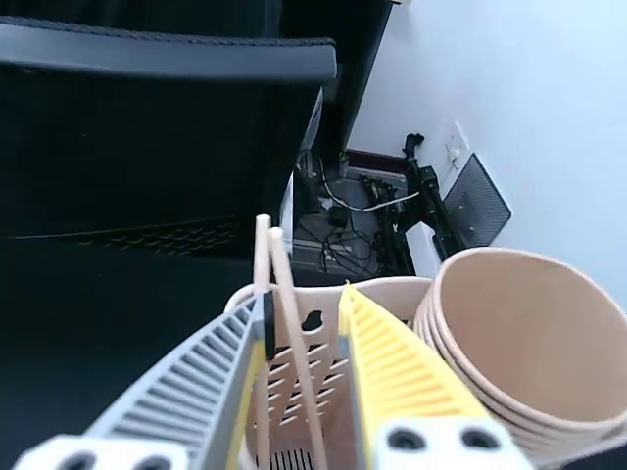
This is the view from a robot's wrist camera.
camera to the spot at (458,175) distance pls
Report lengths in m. about 1.47 metres
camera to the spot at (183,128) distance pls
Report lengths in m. about 0.32 metres
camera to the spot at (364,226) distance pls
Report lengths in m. about 1.66 metres
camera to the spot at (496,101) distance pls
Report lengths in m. about 1.29 metres
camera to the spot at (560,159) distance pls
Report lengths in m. about 1.01 metres
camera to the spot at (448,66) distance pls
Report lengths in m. about 1.53 metres
